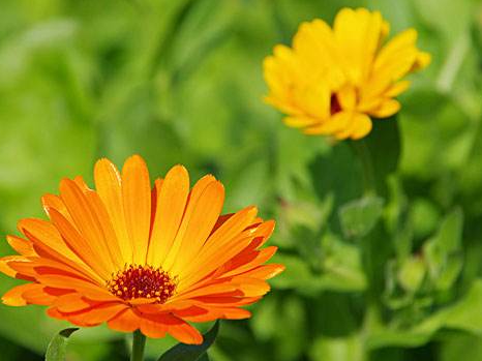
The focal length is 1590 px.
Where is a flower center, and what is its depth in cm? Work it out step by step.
Location: (142, 283)
Edge pixels: (107, 282), (176, 284)
Apparent size = √((176 − 107)² + (284 − 282)²) = 69 px
Actual size ≈ 1.7 cm
Depth = focal length × actual size ÷ apparent size = 1590 × 1.7 ÷ 69 = 39.2 cm
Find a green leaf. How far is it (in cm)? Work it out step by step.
Location: (446, 247)
Edge pixels: (437, 280), (456, 208)
Apparent size = √((456 − 437)² + (280 − 208)²) = 74 px
Actual size ≈ 2.2 cm
Depth = focal length × actual size ÷ apparent size = 1590 × 2.2 ÷ 74 = 47.3 cm
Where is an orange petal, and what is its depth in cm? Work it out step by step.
Location: (137, 206)
Edge pixels: (134, 155), (140, 264)
Apparent size = √((140 − 134)² + (264 − 155)²) = 109 px
Actual size ≈ 2.7 cm
Depth = focal length × actual size ÷ apparent size = 1590 × 2.7 ÷ 109 = 39.4 cm
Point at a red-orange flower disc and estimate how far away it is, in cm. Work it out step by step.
Location: (142, 252)
Edge pixels: (1, 259), (282, 267)
Apparent size = √((282 − 1)² + (267 − 259)²) = 281 px
Actual size ≈ 6.7 cm
Depth = focal length × actual size ÷ apparent size = 1590 × 6.7 ÷ 281 = 37.9 cm
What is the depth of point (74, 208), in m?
0.38
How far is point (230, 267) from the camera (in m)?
0.36
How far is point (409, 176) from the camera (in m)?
0.55
